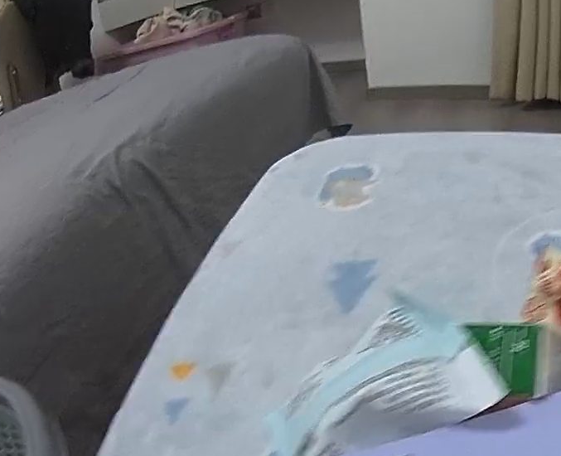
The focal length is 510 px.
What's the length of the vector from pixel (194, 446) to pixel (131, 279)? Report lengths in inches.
18.1 in or so.
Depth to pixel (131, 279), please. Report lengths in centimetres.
Somewhere near 67.6 cm.
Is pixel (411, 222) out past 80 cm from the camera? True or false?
false
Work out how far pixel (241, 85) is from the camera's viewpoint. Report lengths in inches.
Looks like 38.1 in.
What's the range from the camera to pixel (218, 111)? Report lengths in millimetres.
Looks like 893 mm.
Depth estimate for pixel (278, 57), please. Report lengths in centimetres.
Its depth is about 110.8 cm.
